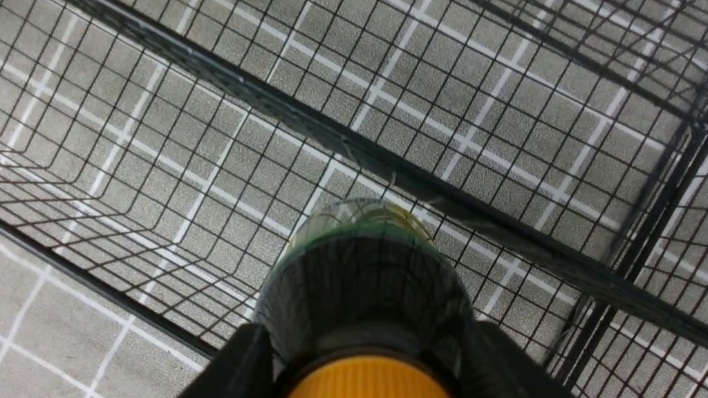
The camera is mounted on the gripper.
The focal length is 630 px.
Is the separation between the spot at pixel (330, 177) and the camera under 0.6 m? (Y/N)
Y

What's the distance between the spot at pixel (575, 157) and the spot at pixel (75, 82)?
0.250 m

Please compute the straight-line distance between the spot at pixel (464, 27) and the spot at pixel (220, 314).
0.183 m

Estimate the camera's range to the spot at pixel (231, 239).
0.314 m

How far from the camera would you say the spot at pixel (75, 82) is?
0.319 m

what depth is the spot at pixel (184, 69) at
0.306 m

